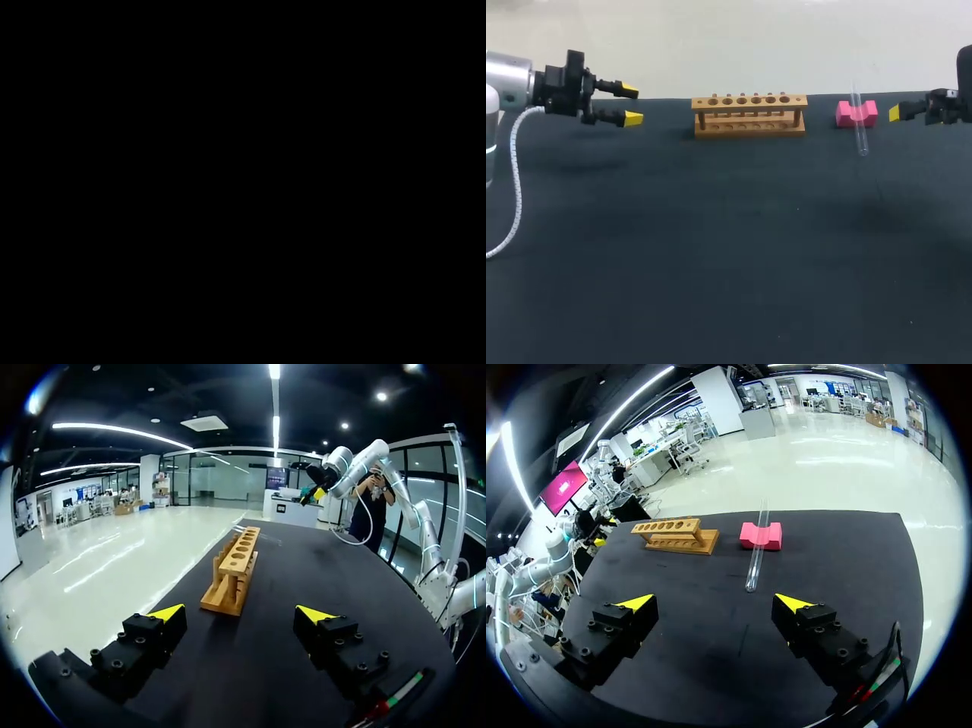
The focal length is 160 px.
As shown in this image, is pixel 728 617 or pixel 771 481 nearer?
pixel 728 617

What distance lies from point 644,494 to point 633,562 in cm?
332.6

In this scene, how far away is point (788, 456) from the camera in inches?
84.90

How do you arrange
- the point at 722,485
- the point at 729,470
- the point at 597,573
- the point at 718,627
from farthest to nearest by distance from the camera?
the point at 729,470, the point at 722,485, the point at 597,573, the point at 718,627

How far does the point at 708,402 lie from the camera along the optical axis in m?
3.453

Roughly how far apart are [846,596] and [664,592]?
373 mm

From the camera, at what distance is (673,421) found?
3655mm

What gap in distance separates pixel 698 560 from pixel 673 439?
3.850m

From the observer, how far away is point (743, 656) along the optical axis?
20.3cm

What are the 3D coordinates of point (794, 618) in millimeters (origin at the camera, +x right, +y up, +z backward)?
(41, -43, -74)

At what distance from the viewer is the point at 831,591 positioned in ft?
0.697

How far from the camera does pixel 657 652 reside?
0.251m

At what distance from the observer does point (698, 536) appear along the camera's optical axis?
34.9cm

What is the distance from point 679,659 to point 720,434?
17.794 feet

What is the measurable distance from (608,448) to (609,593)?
276.0 centimetres

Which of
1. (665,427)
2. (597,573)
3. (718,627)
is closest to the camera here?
(718,627)

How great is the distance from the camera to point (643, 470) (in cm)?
321.2

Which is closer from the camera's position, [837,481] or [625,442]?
[837,481]

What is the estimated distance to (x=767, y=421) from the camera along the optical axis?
107.94 inches

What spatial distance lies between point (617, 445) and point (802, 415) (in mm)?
6785

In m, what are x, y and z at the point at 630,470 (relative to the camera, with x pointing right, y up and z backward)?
(-2.189, 1.738, -3.258)

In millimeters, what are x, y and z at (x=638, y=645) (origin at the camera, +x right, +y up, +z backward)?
(-46, -60, -69)

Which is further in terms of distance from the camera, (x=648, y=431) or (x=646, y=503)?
(x=648, y=431)
